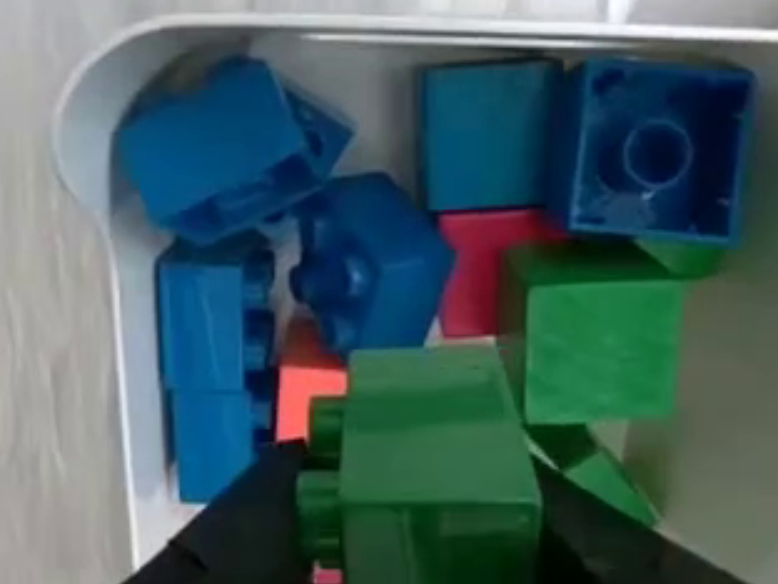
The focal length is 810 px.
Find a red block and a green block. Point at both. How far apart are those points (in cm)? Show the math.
Red block: at (482, 230), depth ≈ 17.8 cm
Green block: at (594, 300), depth ≈ 16.0 cm
Difference across the image ≈ 2.5 cm
Depth difference = 17.8 - 16.0 = 1.8 cm
Total distance = √(difference across the image² + depth difference²) = √(2.5² + 1.8²) = 3.1 cm
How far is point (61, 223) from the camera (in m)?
0.218
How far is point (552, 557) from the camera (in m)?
0.079
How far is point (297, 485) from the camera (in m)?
0.086
